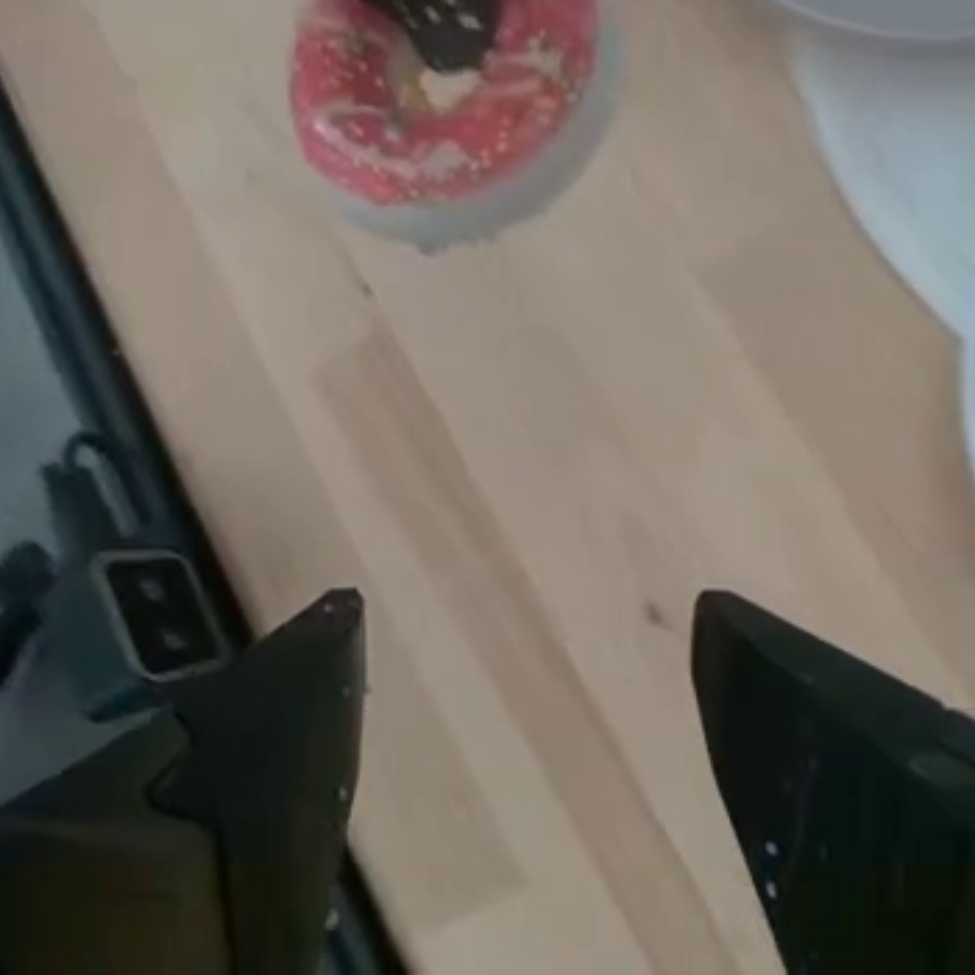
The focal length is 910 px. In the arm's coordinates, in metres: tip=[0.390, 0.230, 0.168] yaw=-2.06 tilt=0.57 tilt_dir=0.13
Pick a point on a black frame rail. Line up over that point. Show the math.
Black frame rail: pixel (32, 282)
Going straight down, the gripper lands at: (694, 583)
Error right in the picture ≈ -0.251 m
Error up in the picture ≈ 0.114 m
Picture right, in the arm's axes = (cos(yaw), sin(yaw)) = (cos(-2.06), sin(-2.06)) = (-0.470, -0.883)
Picture up, in the arm's axes = (-sin(yaw), cos(yaw)) = (0.883, -0.470)
Move = error right · picture right + error up · picture up = -0.251 · (-0.470, -0.883) + 0.114 · (0.883, -0.470) = (0.219, 0.168) m
Target = tip + move = (0.390, 0.230) + (0.219, 0.168) = (0.609, 0.398) m
Distance to move = √(0.219² + 0.168²) = 0.276 m
Lined up to begin with (within 0.02 m)? 0.276 ≥ 0.02, so no
